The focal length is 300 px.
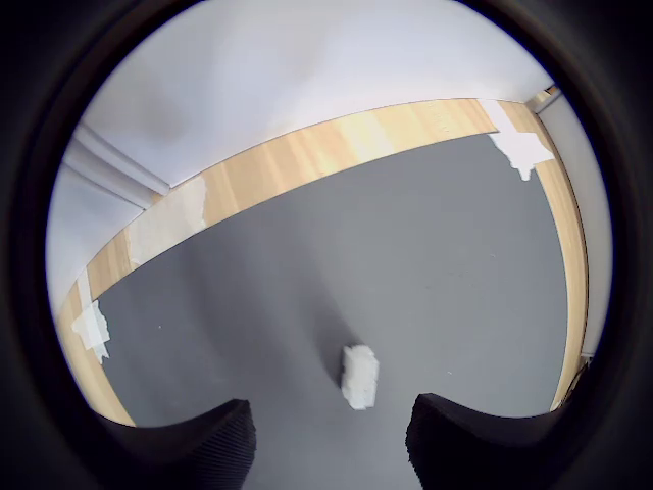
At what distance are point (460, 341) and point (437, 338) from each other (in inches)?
0.66

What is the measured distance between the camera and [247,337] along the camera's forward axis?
0.421ft

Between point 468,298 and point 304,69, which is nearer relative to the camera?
point 304,69

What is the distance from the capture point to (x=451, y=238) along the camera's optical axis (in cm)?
14.2

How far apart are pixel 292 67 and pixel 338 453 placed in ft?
0.628

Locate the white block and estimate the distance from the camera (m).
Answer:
(359, 377), 0.109 m

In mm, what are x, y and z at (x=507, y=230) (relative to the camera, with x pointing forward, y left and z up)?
(147, -113, 15)

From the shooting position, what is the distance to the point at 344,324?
133 mm

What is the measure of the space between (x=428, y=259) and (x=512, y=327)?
0.271 ft

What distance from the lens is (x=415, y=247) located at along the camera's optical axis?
5.51 inches

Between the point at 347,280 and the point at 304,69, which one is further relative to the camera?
the point at 347,280

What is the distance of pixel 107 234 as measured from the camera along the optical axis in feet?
0.382

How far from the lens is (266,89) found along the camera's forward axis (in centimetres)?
9.3

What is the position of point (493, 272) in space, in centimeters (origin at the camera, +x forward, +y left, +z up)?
(14.2, -9.6, -1.1)

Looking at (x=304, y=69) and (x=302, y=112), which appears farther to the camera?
(x=302, y=112)

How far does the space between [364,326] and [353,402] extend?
40 millimetres

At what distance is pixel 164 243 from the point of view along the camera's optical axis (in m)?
0.130

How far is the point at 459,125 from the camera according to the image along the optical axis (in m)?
0.154
